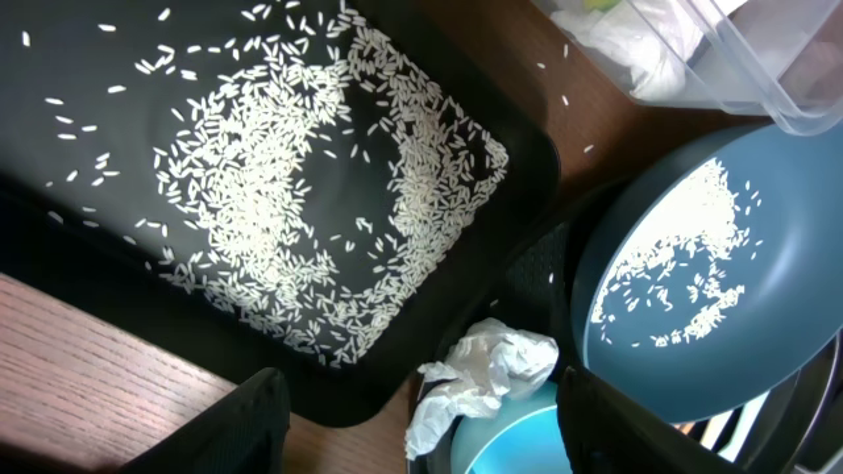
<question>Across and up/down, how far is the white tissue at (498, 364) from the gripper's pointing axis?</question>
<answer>right 4.2 cm, down 9.7 cm</answer>
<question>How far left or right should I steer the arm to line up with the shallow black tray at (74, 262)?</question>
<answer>left 15.9 cm</answer>
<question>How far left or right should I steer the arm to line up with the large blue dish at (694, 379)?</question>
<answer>right 19.2 cm</answer>
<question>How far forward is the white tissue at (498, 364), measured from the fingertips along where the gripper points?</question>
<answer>roughly 11.5 cm</answer>
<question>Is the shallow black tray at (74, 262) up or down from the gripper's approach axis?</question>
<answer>down</answer>
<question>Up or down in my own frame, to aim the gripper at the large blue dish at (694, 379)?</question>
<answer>down</answer>
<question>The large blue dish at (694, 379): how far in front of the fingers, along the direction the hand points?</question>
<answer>roughly 15.7 cm</answer>
